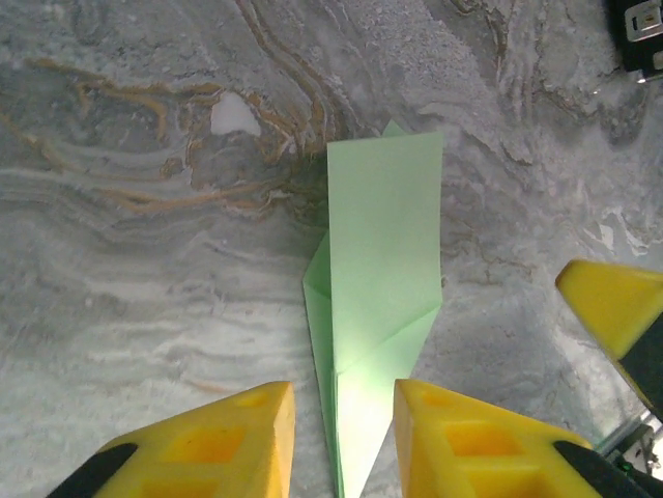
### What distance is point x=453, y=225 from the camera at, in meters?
0.250

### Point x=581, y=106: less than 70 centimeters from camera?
yes

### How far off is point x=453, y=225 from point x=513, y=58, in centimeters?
13.0

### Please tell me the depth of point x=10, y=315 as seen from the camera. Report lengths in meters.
0.129

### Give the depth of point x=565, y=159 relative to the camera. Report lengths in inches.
12.8

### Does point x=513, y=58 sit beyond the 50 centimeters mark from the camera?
no

